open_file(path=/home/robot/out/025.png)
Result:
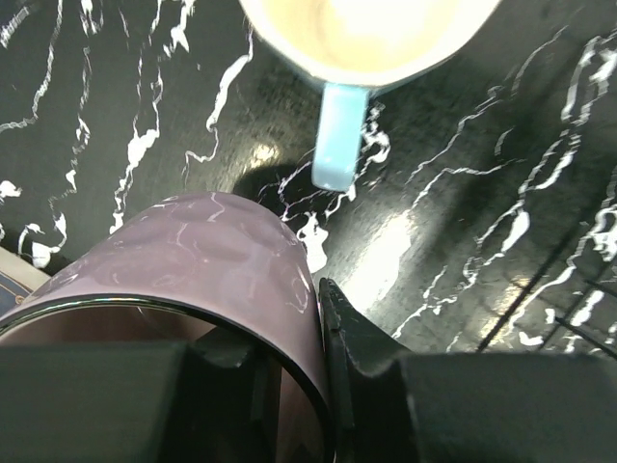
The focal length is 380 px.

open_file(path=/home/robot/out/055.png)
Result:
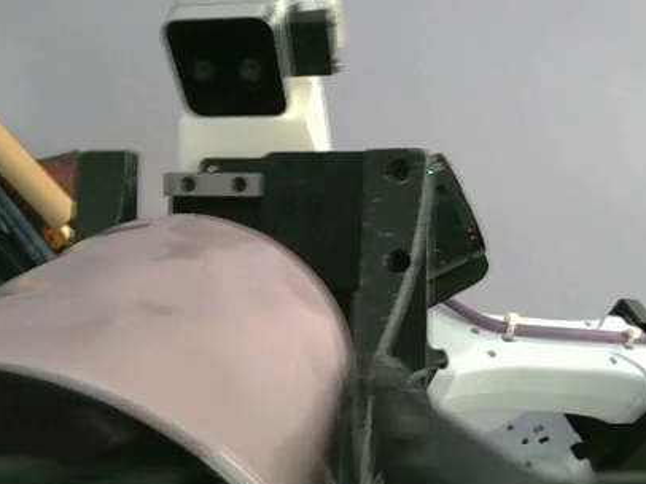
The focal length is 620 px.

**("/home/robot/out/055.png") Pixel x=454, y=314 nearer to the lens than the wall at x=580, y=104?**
yes

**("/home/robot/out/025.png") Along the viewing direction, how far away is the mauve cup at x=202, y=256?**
Looks like 0.09m.

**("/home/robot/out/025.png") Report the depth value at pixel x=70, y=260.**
Roughly 0.26m.

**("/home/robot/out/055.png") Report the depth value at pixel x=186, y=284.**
Roughly 0.11m from the viewpoint.

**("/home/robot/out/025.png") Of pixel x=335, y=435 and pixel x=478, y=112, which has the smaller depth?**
The nearer one is pixel x=335, y=435.

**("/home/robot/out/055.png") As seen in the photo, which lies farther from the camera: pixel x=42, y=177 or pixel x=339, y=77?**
Pixel x=339, y=77, by depth.

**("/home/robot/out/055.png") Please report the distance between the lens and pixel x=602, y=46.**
Its depth is about 0.68m.

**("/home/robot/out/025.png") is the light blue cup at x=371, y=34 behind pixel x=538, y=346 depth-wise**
no

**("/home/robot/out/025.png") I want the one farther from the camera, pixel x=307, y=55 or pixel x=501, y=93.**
Pixel x=501, y=93, I'd say.

